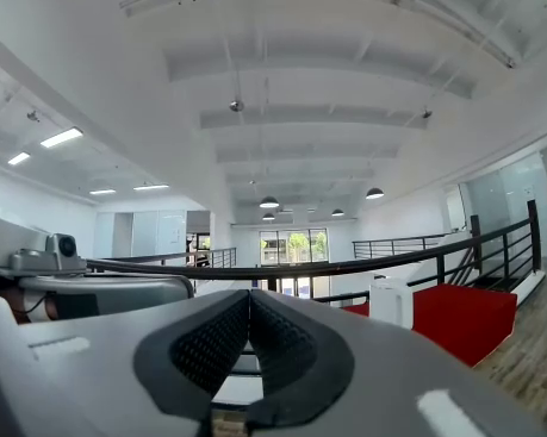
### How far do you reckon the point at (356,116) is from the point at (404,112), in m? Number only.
1.15

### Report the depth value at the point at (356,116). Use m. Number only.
3.31

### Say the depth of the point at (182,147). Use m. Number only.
2.72

